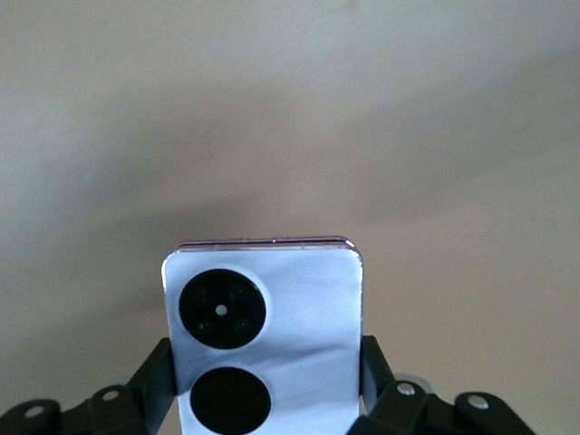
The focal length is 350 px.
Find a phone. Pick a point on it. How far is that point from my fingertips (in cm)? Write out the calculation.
Where the fingertips would meet: pixel (269, 346), depth ≈ 16.4 cm
Phone: pixel (265, 312), depth ≈ 12.3 cm
Forward = object depth - fingertip depth = 12.3 - 16.4 = -4.1 cm
Right of the fingertips ≈ 0.1 cm
Down from the fingertips ≈ -2.7 cm
Distance = √(forward² + right² + down²) = √((-4.1)² + 0.1² + (-2.7)²) = 4.9 cm
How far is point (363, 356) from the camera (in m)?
0.133
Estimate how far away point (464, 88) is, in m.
0.263
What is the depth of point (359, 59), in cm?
24.8
